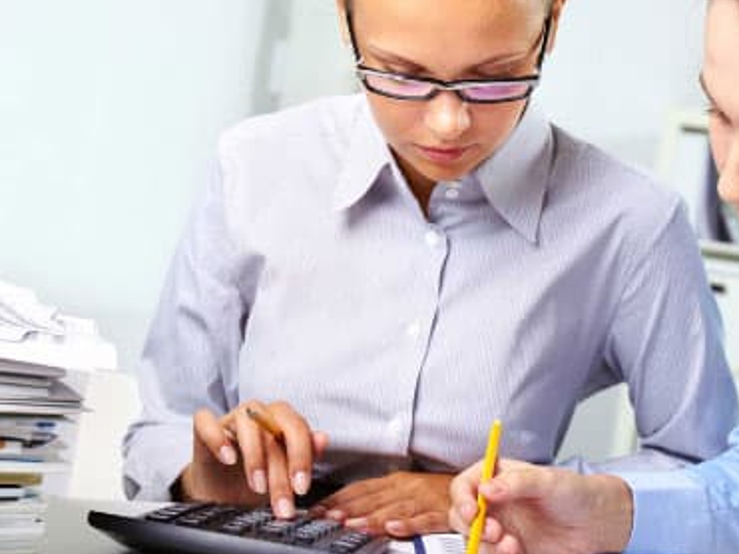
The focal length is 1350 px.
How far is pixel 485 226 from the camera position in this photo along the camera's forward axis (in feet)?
4.98

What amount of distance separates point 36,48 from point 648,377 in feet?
7.49

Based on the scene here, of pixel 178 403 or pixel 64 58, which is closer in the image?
pixel 178 403

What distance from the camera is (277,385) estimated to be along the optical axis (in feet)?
5.00

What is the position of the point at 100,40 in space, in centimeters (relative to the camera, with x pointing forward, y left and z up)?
(347, 67, 59)

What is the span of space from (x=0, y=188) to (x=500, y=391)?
2228 mm

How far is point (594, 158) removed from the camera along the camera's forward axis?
1573 millimetres

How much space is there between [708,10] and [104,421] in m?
1.46

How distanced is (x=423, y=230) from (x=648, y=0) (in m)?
2.77

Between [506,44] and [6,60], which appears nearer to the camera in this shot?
[506,44]

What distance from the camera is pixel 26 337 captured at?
3.18ft

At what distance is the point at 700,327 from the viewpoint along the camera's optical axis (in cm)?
153

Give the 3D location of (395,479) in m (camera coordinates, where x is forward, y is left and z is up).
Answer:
(1.35, -0.03, -0.20)

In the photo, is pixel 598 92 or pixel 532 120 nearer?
pixel 532 120

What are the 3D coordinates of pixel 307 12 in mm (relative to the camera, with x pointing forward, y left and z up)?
(3646, 162, 705)

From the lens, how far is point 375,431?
4.84 feet

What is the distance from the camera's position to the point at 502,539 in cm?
111

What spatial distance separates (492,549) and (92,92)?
2.59 metres

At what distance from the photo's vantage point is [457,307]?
59.0 inches

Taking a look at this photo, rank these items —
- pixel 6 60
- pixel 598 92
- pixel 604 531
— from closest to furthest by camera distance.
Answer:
pixel 604 531 → pixel 6 60 → pixel 598 92

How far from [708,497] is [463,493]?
10.9 inches

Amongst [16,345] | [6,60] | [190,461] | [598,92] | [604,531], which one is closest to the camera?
[16,345]

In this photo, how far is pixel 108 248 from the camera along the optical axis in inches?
140
